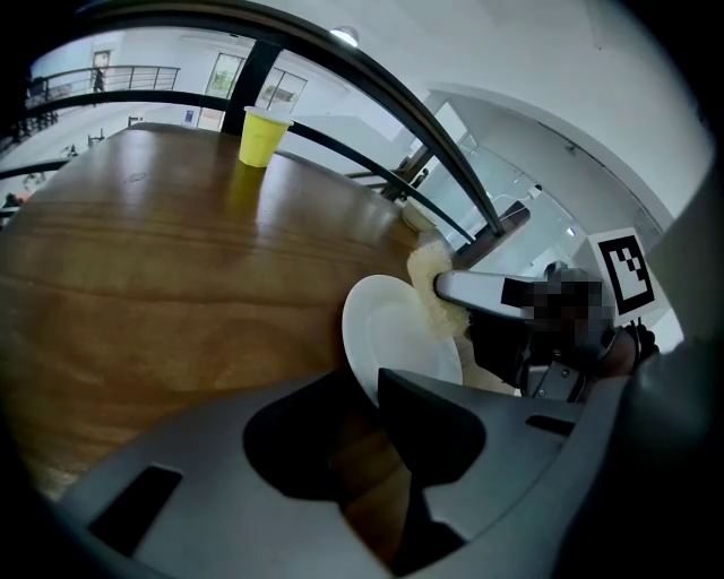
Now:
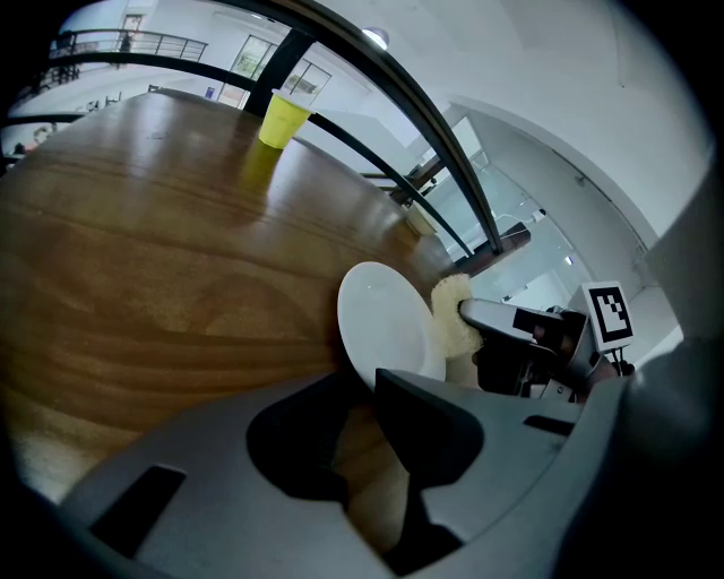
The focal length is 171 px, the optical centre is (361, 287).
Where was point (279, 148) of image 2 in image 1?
[263, 167]
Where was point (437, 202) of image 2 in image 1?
[430, 192]
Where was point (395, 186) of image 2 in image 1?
[385, 182]
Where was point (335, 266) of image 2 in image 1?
[335, 288]
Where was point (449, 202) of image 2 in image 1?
[443, 190]
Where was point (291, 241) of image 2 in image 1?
[286, 270]
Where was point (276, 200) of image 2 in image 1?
[266, 226]
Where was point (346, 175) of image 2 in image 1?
[334, 182]
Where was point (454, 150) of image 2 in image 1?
[439, 137]
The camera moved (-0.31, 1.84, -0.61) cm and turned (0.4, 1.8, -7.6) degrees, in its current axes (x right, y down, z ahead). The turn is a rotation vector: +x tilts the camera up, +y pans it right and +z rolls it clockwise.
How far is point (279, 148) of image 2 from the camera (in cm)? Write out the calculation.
In image 1: (263, 167)
Lens distortion: too large to triangulate
Depth by eye: about 21.4 cm
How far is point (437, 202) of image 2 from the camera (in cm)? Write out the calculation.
In image 1: (430, 192)
Lens distortion: too large to triangulate
Depth by eye: about 351.8 cm
